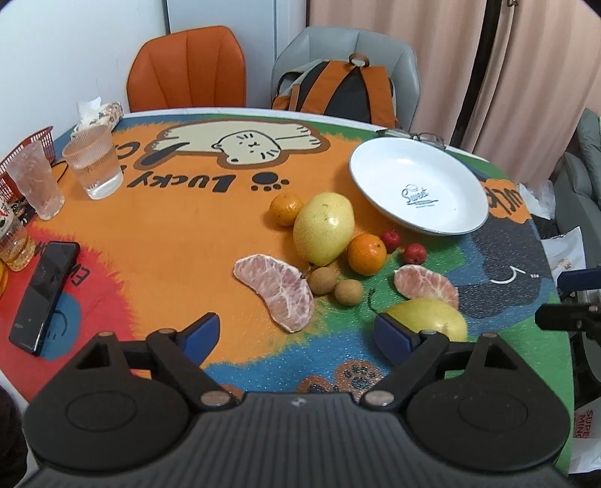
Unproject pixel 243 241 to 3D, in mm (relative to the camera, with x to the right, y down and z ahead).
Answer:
(-61, -10, 315)

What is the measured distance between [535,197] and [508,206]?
1.684m

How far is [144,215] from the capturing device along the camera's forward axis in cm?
34.0

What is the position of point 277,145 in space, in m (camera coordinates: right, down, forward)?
(-0.034, -0.177, 0.447)

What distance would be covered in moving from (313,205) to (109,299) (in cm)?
24.8

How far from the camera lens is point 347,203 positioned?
27.8 centimetres

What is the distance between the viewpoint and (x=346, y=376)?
0.737 feet

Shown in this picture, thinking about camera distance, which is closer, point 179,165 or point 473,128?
point 179,165

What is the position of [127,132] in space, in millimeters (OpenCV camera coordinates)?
(-383, -266, 504)

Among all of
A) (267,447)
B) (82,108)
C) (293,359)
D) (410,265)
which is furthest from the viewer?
(82,108)

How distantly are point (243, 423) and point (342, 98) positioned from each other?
784 mm

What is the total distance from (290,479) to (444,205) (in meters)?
0.400

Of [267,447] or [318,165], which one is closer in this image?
[267,447]

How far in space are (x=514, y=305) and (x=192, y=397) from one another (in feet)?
1.185

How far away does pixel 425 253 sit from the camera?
0.927 feet

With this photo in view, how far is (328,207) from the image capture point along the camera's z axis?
0.877 ft

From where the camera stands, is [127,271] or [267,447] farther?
[127,271]

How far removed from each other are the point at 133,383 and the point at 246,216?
0.294m

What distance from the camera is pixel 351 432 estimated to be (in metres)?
0.046

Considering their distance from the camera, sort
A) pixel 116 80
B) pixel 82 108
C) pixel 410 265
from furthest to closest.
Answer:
pixel 116 80
pixel 82 108
pixel 410 265

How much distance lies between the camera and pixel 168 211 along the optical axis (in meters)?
0.344

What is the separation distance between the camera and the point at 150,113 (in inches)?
22.21

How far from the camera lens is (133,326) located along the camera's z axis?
0.244 meters
